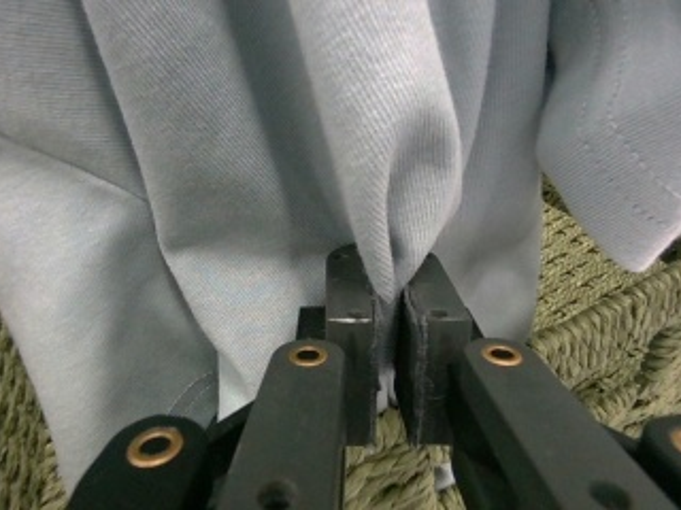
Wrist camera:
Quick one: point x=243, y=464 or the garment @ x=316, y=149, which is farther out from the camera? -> The garment @ x=316, y=149
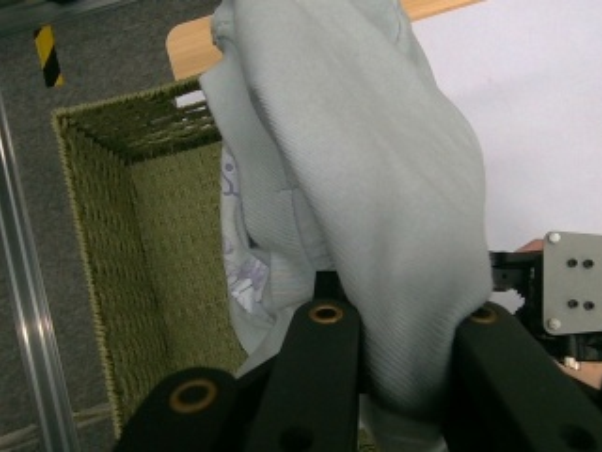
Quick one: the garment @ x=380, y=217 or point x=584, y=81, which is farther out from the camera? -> Point x=584, y=81
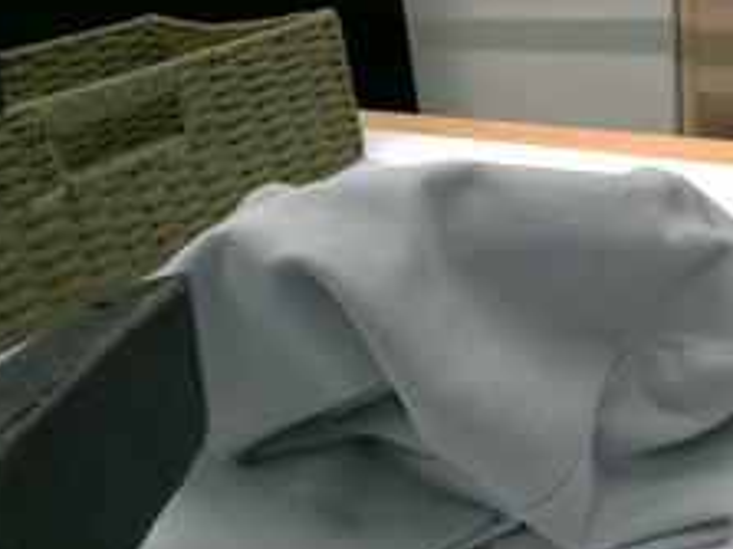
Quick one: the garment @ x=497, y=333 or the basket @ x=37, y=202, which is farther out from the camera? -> The basket
